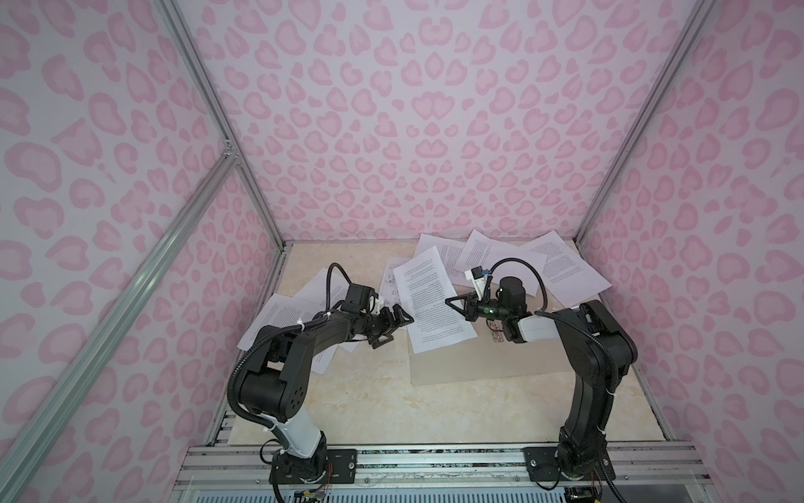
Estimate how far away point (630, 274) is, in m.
0.997
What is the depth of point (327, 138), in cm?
95.4
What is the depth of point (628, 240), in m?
1.000
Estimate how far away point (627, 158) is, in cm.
96.5
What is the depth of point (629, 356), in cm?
53.1
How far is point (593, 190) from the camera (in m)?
1.103
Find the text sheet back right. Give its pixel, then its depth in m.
(570, 278), 1.114 m
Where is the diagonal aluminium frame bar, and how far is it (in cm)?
(211, 179), 84.2 cm
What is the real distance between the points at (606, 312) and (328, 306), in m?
0.601
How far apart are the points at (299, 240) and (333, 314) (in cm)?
67.2
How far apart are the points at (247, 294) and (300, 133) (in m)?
0.555
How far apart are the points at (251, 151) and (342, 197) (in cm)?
31.0
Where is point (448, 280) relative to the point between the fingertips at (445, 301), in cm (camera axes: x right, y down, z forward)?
0.5, -6.2, -1.8
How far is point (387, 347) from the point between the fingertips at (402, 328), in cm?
7.6
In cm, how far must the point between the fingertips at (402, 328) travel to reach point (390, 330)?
9.9
